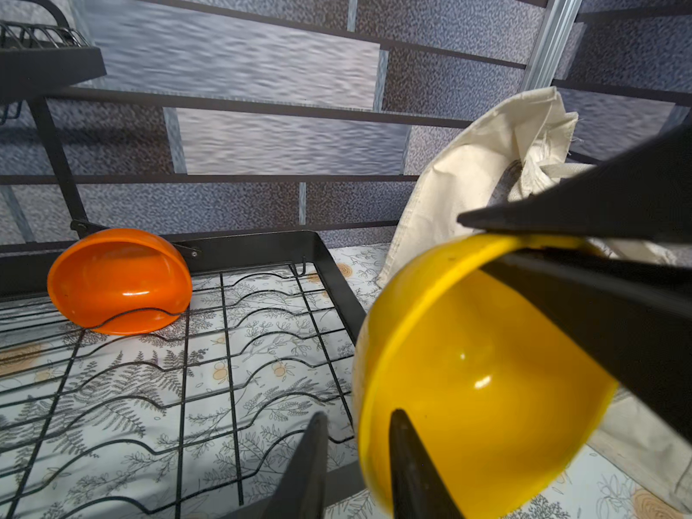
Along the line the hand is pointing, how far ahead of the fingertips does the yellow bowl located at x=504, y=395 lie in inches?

Around 1.2 inches.

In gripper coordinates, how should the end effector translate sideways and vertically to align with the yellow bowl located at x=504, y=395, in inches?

2.7 inches right / 1.0 inches down.

